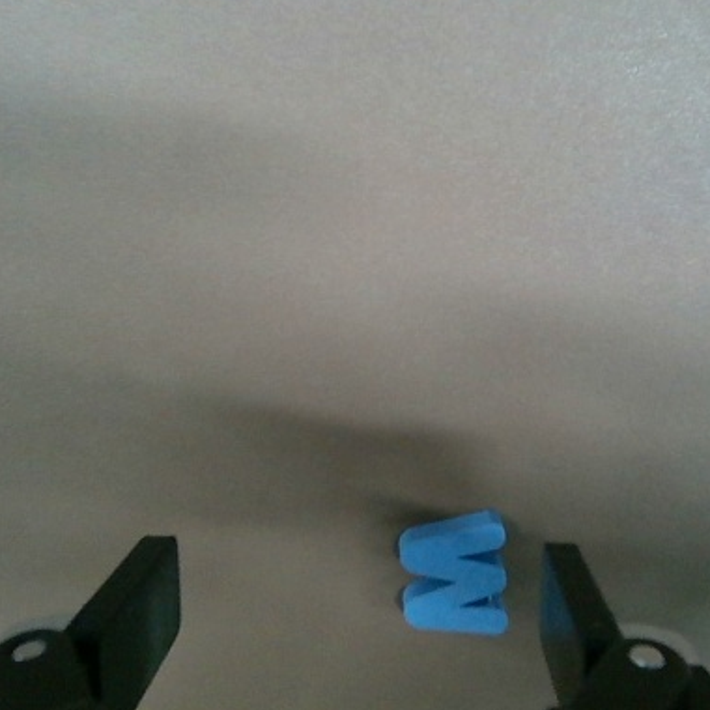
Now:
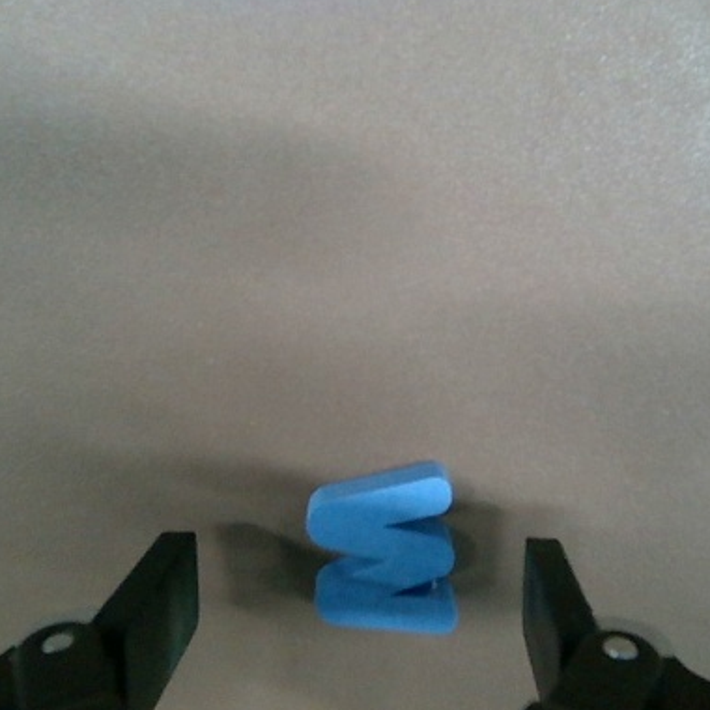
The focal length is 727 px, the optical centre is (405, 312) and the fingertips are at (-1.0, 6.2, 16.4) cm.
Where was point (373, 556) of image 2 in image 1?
[446, 579]
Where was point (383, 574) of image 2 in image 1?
[454, 592]
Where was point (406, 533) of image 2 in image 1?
[472, 562]
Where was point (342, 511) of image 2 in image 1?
[425, 547]
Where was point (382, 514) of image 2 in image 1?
[454, 549]
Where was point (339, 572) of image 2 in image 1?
[420, 590]
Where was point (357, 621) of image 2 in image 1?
[433, 625]
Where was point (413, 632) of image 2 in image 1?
[474, 634]
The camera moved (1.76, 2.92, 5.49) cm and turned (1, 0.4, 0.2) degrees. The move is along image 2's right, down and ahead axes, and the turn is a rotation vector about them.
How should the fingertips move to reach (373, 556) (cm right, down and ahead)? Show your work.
Same point in image 1: (446, 579)
Lens distortion: small
Without the rotation = (446, 579) rotated by (-1, -0.4, -0.2) degrees = (442, 593)
Parallax in x = 442 - 373 = 69 px
Pixels from centre = 442 - 405 = 37 px
Depth = (focal length × move right - pixels from centre × move ahead) / parallax = (727 × 1.76 - 37 × 5.49) / 69 = (1279.52 - 203.13) / 69 = 1076.39 / 69 = 15.6 cm
Right of the camera = (x - centre x) × depth / focal length = (373 - 405) × 15.6 / 727 = -0.7 cm
Down from the camera = (y - centre y) × depth / focal length = (556 - 312) × 15.6 / 727 = 5.2 cm
From the fingertips = (right, down, depth) - fingertips = (-0.7, 5.2, 15.6) - (-1.0, 6.2, 16.4) = (0.3, -1.0, -0.8) cm
Between the fingers? yes
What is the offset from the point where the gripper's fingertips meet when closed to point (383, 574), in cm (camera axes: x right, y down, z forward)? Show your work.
Same point in image 1: (454, 592)
Lens distortion: small
Without the rotation = (454, 592) rotated by (-1, -0.4, -0.2) degrees = (450, 606)
Parallax in x = 450 - 383 = 67 px
Pixels from centre = 450 - 405 = 45 px
Depth = (focal length × move right - pixels from centre × move ahead) / parallax = (727 × 1.76 - 45 × 5.49) / 67 = (1279.52 - 247.05) / 67 = 1032.47 / 67 = 15.4 cm
Right of the camera = (x - centre x) × depth / focal length = (383 - 405) × 15.4 / 727 = -0.5 cm
Down from the camera = (y - centre y) × depth / focal length = (574 - 312) × 15.4 / 727 = 5.5 cm
From the fingertips = (right, down, depth) - fingertips = (-0.5, 5.5, 15.4) - (-1.0, 6.2, 16.4) = (0.5, -0.7, -1.0) cm
Between the fingers? yes
